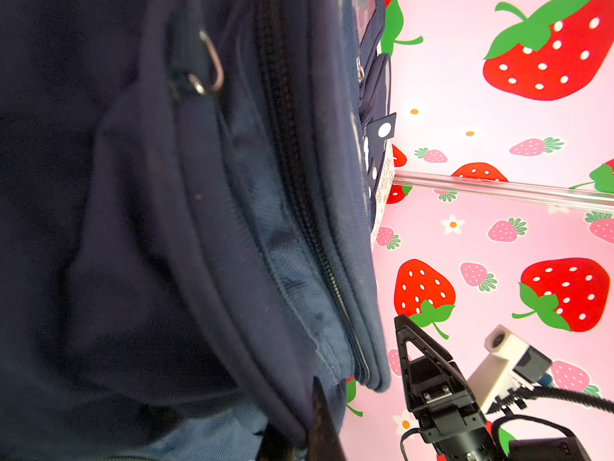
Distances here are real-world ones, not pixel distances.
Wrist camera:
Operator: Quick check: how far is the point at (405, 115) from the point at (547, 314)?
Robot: Approximately 58.8 cm.
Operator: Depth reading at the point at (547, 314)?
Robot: It's about 65.3 cm away.
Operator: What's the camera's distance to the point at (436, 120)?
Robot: Somewhere near 65.8 cm.
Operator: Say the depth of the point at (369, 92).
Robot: Depth: 28.9 cm.
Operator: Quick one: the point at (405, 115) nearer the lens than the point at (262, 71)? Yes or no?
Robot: No
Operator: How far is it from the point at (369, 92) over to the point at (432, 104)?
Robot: Straight line: 42.2 cm.
